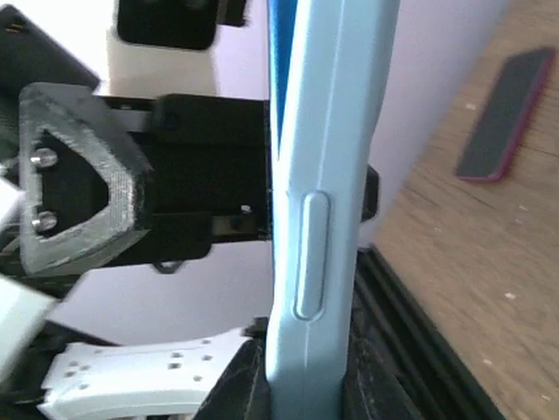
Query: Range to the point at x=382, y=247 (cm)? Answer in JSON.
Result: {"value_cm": 64.5}
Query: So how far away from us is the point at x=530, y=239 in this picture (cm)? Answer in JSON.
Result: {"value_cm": 41.5}
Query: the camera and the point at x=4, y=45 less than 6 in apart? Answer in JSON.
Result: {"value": false}
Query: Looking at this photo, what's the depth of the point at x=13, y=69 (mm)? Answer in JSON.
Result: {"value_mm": 249}
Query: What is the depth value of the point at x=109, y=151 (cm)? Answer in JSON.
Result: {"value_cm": 15.0}
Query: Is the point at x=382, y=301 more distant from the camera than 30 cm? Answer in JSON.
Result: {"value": true}
